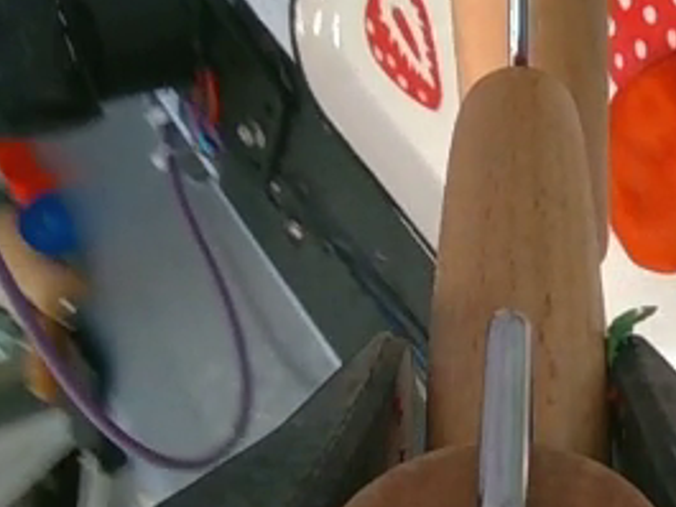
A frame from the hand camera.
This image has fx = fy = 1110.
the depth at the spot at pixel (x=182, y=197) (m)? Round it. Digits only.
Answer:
0.70
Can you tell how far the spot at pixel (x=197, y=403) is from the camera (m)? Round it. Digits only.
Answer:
0.79
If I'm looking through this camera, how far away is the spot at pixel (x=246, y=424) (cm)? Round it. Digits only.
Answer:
72
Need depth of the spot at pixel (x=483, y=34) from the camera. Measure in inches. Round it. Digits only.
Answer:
8
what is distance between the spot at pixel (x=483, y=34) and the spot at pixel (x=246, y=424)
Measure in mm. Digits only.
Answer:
549
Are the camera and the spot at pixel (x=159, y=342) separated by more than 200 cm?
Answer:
no
